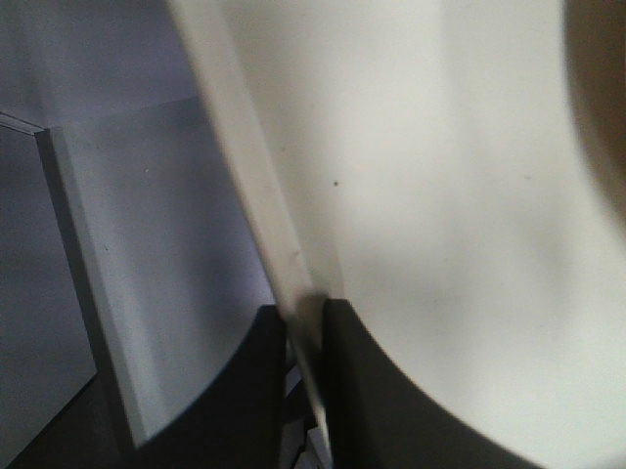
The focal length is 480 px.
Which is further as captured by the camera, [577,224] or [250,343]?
[577,224]

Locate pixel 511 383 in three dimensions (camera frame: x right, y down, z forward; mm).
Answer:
(62, 50, 142)

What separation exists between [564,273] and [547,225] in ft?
0.050

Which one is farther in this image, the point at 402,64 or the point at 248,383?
the point at 402,64

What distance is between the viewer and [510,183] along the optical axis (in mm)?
135

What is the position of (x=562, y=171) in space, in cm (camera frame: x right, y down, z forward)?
(7.5, -1.2, 13.8)

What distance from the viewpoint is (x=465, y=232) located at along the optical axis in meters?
0.133

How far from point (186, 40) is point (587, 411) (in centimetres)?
15.8

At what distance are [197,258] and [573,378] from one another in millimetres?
921

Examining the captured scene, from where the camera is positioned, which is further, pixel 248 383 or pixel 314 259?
pixel 314 259

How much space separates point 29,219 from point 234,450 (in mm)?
908

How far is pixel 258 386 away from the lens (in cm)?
7.9

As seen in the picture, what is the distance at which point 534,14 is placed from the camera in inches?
5.14

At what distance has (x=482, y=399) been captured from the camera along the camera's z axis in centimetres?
14.2

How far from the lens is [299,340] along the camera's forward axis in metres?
0.117

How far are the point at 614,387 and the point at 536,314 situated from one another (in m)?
0.038

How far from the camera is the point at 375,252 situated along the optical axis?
0.130 metres

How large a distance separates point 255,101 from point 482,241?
0.240ft

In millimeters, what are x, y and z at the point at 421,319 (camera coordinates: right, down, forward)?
(33, 29, 134)

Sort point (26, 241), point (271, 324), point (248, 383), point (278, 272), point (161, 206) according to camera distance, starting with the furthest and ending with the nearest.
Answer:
point (161, 206) > point (26, 241) > point (278, 272) > point (271, 324) > point (248, 383)

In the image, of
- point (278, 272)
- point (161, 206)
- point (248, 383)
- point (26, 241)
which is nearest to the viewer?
point (248, 383)

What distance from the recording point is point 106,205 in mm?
1077

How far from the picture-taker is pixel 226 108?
12.5cm
